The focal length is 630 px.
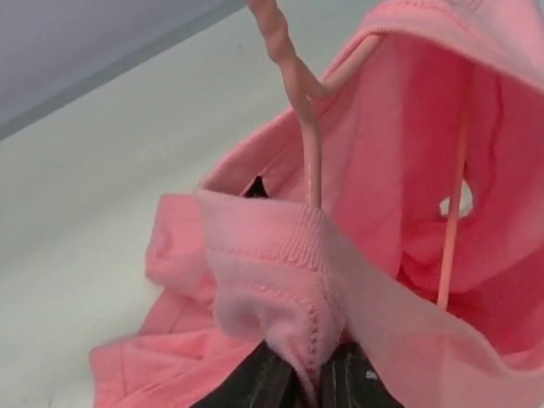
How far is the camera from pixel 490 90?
219 millimetres

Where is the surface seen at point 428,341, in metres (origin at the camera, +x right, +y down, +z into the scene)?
(0.046, 0.040, 0.177)

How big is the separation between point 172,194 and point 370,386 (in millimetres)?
433

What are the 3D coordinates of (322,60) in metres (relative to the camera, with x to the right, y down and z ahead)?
(0.047, -0.128, 0.581)

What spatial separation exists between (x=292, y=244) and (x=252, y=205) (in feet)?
0.05

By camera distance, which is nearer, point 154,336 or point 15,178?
point 154,336

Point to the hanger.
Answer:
[272,24]

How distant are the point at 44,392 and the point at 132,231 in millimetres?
139

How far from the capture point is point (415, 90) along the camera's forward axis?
0.22m

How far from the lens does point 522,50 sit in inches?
7.75

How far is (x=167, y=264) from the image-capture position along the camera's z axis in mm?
481

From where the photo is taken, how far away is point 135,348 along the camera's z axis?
0.43 m

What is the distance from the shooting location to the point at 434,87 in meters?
0.22

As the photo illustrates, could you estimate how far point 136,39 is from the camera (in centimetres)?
64.1

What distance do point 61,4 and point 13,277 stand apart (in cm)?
24.1

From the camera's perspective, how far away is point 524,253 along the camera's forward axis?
24.1 cm

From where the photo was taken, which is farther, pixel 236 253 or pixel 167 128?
pixel 167 128

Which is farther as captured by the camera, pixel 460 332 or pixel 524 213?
pixel 524 213
